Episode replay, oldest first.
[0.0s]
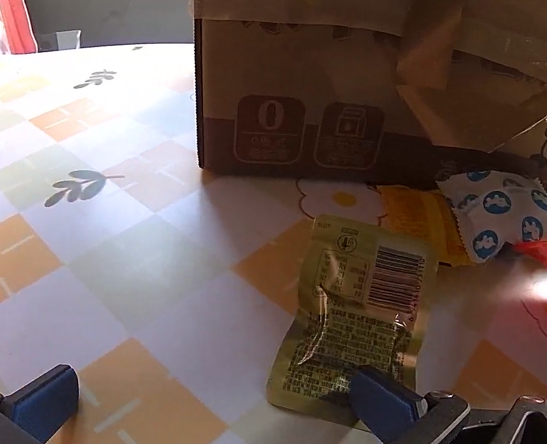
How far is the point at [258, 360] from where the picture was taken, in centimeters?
16.1
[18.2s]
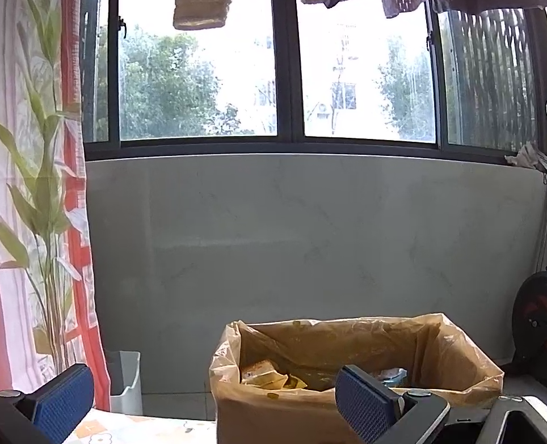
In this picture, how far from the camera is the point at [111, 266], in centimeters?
157.4
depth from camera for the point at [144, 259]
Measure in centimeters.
159.6
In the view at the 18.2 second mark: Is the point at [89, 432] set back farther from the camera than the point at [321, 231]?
no
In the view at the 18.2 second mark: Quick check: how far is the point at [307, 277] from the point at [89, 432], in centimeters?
120.7
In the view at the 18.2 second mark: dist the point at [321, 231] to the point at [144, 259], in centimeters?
70.7
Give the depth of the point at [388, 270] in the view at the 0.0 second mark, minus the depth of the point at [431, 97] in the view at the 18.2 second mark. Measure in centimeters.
-173.3
